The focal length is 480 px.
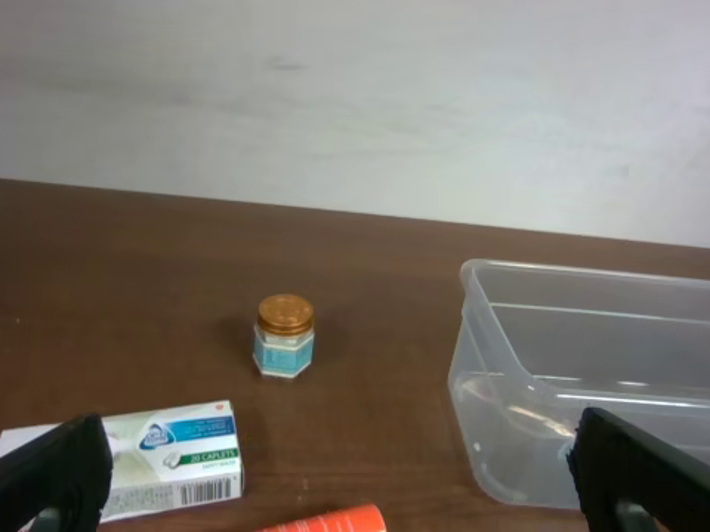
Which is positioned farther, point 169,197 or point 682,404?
point 169,197

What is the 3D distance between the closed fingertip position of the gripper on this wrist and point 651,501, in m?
0.053

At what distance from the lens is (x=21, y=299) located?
39.3 cm

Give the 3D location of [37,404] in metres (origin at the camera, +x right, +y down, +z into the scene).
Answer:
(-0.205, 0.089, 0.304)

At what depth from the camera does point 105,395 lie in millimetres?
317

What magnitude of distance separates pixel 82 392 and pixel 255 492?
0.466 ft

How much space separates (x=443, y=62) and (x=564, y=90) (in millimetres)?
155

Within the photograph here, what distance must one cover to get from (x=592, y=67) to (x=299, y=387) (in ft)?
1.667

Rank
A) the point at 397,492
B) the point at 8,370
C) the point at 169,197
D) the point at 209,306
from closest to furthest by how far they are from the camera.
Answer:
the point at 397,492 → the point at 8,370 → the point at 209,306 → the point at 169,197

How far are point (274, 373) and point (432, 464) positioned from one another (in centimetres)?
12.7

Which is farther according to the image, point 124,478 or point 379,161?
point 379,161

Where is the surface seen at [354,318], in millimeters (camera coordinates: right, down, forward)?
(-1, 47, 434)

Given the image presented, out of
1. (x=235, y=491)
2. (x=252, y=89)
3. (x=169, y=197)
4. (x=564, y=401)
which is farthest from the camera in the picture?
(x=169, y=197)

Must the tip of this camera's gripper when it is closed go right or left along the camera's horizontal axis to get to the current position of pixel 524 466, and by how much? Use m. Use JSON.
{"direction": "right", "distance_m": 0.096}

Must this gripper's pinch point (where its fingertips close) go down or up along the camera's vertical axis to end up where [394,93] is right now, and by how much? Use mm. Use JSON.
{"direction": "up", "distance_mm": 239}

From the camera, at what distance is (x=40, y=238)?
0.479m

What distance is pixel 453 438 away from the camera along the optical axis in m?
0.327

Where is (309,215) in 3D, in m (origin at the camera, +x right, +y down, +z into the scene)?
(-0.058, -0.065, 0.617)

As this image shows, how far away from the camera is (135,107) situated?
560 mm

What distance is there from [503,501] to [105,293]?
0.353 metres

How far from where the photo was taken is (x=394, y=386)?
1.192ft

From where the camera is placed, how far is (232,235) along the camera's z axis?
1.772 ft

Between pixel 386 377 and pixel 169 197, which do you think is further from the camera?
pixel 169 197

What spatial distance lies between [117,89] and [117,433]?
440mm

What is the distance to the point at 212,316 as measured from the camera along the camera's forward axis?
1.339 ft

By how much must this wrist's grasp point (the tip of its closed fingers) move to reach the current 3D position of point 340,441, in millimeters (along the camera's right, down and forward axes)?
(-7, 80, 217)

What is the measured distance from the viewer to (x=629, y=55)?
566 mm
